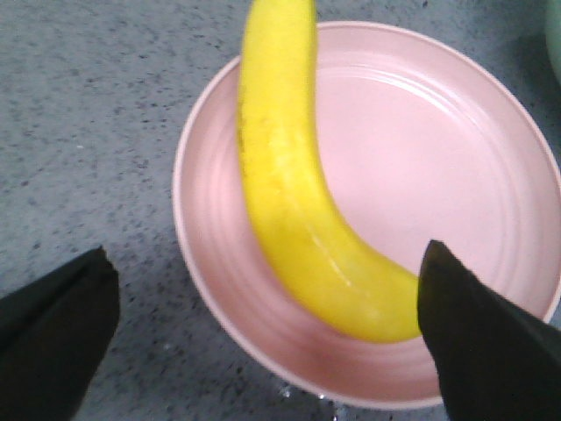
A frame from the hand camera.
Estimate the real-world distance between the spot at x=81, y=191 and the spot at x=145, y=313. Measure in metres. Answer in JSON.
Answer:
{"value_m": 0.070}
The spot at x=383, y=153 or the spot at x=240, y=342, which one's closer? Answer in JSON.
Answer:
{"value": "spot at x=240, y=342"}
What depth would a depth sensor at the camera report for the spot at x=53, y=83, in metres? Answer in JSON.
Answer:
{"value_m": 0.238}
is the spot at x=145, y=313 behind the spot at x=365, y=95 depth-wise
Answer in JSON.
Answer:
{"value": false}
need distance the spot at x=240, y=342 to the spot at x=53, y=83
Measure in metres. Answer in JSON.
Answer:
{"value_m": 0.174}
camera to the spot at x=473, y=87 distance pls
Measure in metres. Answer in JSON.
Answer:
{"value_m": 0.247}
